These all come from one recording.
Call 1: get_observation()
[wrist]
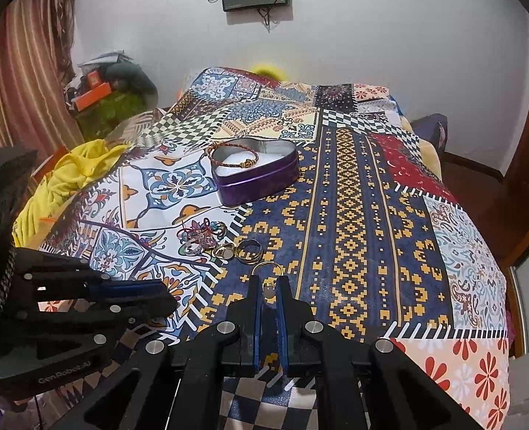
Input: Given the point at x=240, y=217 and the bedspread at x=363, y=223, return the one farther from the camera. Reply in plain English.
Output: Given the point at x=240, y=217 and the bedspread at x=363, y=223, the farther one from the lens is the point at x=240, y=217.
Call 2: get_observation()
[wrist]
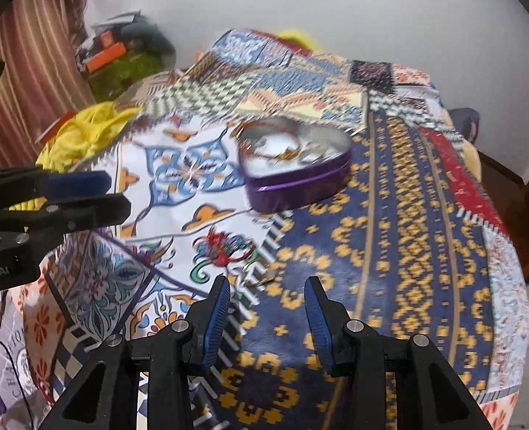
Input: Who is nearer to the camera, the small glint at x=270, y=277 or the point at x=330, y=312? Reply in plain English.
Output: Looking at the small glint at x=270, y=277 and the point at x=330, y=312, the camera sits closer to the point at x=330, y=312.
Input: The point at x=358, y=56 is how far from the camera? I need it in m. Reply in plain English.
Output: The range from the camera to the point at x=358, y=56 is 1.023 metres.
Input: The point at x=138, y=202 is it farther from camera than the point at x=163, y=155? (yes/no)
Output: no
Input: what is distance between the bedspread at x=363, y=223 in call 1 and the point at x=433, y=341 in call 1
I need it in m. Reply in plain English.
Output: Taking depth into account, the bedspread at x=363, y=223 in call 1 and the point at x=433, y=341 in call 1 are 0.114 metres apart.
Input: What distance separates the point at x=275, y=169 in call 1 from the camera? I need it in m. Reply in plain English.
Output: The point at x=275, y=169 in call 1 sits 0.223 metres from the camera.
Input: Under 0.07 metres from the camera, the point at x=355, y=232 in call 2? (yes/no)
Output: no
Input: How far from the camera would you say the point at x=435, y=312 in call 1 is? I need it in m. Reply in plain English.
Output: As far as I can tell, the point at x=435, y=312 in call 1 is 0.116 metres from the camera.
